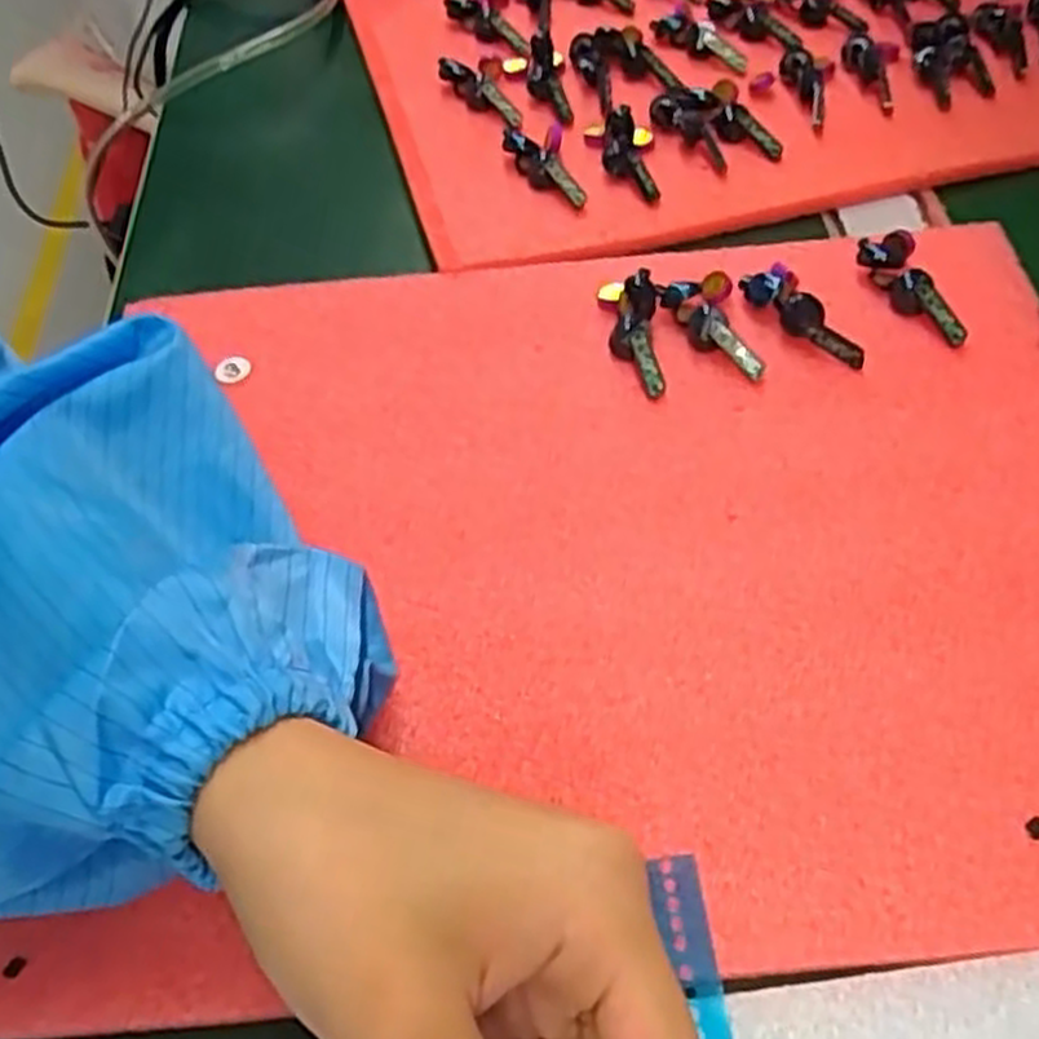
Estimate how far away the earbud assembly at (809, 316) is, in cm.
36.1
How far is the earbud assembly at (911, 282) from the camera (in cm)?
36.9
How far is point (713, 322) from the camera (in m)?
0.353
